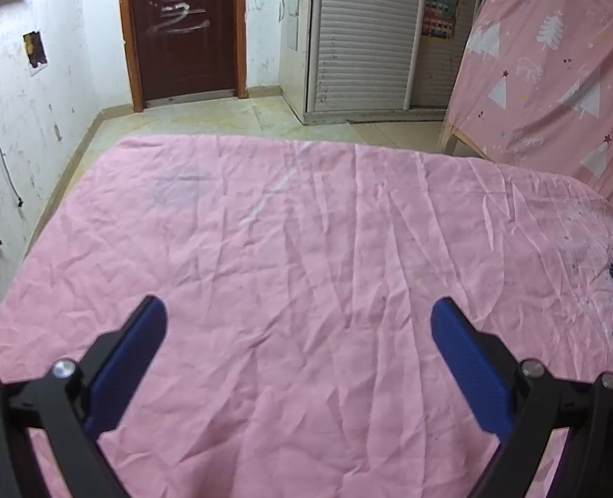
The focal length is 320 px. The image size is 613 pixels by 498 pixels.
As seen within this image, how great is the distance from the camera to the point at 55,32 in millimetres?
1075

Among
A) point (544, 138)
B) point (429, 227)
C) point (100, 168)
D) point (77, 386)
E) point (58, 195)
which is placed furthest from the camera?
point (58, 195)

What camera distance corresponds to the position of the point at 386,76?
6.127ft

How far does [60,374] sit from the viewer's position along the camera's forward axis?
0.196 feet

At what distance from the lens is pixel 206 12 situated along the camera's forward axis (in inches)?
69.02

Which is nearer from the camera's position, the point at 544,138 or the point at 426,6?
the point at 544,138

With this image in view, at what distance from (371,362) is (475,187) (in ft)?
0.66

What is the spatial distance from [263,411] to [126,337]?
76 millimetres

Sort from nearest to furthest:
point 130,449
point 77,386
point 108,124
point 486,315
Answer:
1. point 77,386
2. point 130,449
3. point 486,315
4. point 108,124

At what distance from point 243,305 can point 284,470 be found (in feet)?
0.29

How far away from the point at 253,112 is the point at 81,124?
1.21 m

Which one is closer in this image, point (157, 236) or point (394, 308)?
point (394, 308)

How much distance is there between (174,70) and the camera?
2.00 m

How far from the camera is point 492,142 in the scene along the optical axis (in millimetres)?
1336

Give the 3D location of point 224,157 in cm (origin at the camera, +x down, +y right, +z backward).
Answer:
(-7.9, -7.1, -26.7)

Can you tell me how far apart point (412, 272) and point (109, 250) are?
0.20 m

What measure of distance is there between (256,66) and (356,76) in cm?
82.7

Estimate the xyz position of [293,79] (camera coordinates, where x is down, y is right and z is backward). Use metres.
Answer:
(-1.127, -0.082, -1.958)

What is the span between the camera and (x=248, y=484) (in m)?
0.11

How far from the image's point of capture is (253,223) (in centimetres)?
21.7

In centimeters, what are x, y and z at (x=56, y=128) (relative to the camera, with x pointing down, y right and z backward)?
(-61.0, -136.3, -128.1)

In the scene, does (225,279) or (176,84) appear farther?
(176,84)

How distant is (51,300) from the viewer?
0.508 ft
